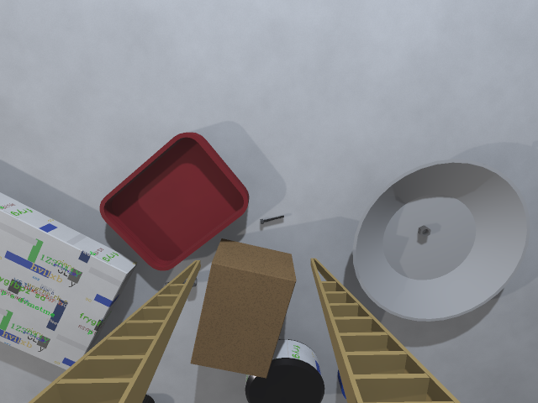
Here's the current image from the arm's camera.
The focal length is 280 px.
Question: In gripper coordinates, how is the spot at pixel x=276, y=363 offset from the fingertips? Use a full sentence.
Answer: From the current fingertip position, the spot at pixel x=276, y=363 is reached by moving 0.6 inches right, 6.1 inches down and 3.0 inches forward.

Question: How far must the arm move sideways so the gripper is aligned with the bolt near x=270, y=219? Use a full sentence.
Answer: The off-center distance of the bolt near x=270, y=219 from the gripper centerline is 0.4 inches right.

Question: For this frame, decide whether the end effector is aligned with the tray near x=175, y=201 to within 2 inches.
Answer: no

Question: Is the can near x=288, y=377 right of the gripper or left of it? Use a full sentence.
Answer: Aligning the TCP with the can near x=288, y=377 requires a shift to the right.

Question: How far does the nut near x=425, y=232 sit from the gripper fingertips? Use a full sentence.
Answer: The separation between the fingertips and the nut near x=425, y=232 measures 7.8 inches.

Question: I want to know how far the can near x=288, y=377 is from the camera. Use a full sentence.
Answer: The can near x=288, y=377 sits 11.3 inches from the camera.

